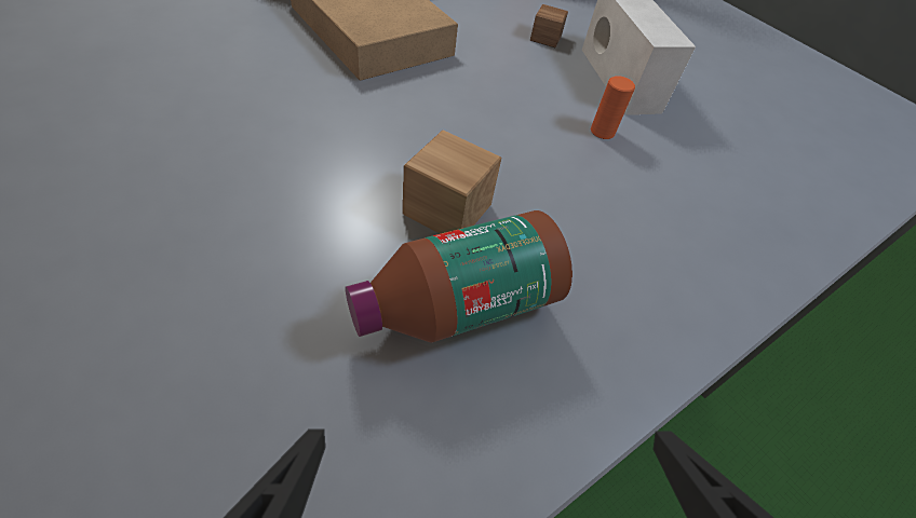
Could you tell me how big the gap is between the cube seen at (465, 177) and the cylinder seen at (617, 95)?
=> 14 cm
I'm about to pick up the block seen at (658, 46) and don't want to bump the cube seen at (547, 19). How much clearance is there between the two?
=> 3 cm
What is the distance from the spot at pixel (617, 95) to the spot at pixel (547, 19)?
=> 17 cm
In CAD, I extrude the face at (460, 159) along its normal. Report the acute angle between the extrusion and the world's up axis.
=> 0 deg
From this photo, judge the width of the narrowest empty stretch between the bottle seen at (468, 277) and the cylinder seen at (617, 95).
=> 17 cm
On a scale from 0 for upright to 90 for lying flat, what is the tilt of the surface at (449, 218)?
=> 0 deg
